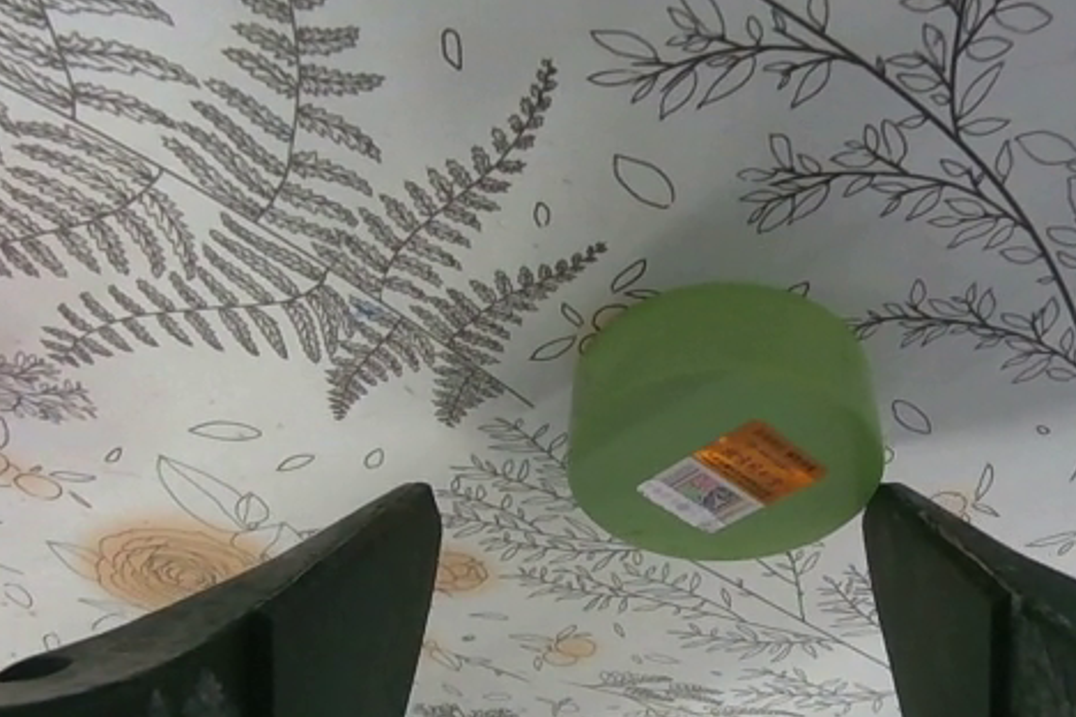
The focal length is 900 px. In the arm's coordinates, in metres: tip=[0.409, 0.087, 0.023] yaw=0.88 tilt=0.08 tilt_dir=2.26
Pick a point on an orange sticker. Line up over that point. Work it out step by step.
Orange sticker: at (755, 458)
Going straight down, the gripper lands at: (644, 503)
Gap right in the image ≈ 0.017 m
Gap up in the image ≈ 0.014 m
Image right, in the arm's axes = (cos(yaw), sin(yaw)) = (cos(0.88), sin(0.88)) = (0.637, 0.771)
Image up, in the arm's axes = (-sin(yaw), cos(yaw)) = (-0.771, 0.637)
Move = gap right * image right + gap up * image up = 0.017 * (0.637, 0.771) + 0.014 * (-0.771, 0.637) = (0.000, 0.022) m
Target = tip + move = (0.409, 0.087) + (0.000, 0.022) = (0.409, 0.109) m
Distance to move = sqrt(0.000^2 + 0.022^2) = 0.022 m
Lined up before the move (within 0.02 m)? 0.022 >= 0.02, so no
